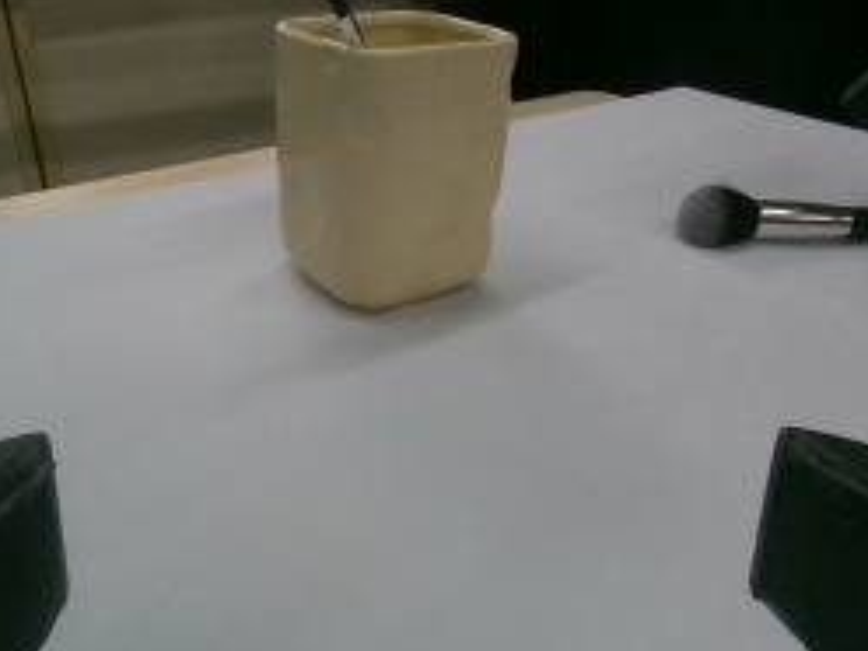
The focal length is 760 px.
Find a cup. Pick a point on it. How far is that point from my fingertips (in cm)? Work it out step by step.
Where the fingertips would meet: pixel (398, 463), depth ~ 11.4 cm
Cup: pixel (393, 152), depth ~ 29.0 cm
Ahead = object depth - fingertip depth = 29.0 - 11.4 = 17.6 cm
Right of the fingertips ~ 1.3 cm
Down from the fingertips ~ -10.7 cm
Total distance = sqrt(ahead**2 + right**2 + down**2) = sqrt(17.6**2 + 1.3**2 + (-10.7)**2) = 20.6 cm
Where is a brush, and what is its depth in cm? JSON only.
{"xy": [838, 218], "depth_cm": 39.6}
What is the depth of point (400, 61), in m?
0.27
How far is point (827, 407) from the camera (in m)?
0.28
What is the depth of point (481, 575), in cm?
21.5
